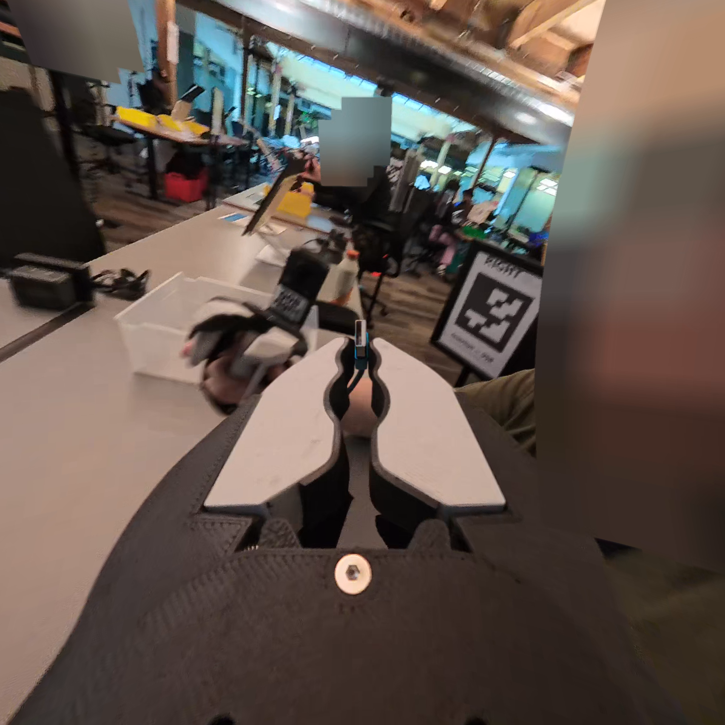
Input: Do you think the grey table at column 90, row 412 or the blue USB plug at column 360, row 339 is closer to the camera?
Output: The blue USB plug
Input: How far is the spot at column 151, row 111 away from the blue USB plug at column 360, row 339? No need to be exact.
Output: 590 cm
Input: What depth does the camera see the spot at column 151, row 111 at? No need to be exact.
Output: 408 cm
Input: Estimate the distance between the camera and the spot at column 388, row 309. No need to be exact.
Output: 305 cm
